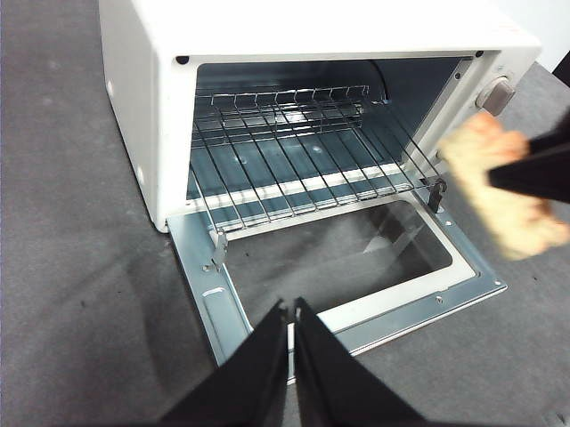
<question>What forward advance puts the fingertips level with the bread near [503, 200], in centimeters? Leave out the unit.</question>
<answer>10.3</answer>
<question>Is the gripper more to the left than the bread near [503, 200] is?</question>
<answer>yes</answer>
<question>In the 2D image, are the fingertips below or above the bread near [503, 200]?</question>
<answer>below</answer>
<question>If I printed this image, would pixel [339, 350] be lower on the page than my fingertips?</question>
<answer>yes</answer>
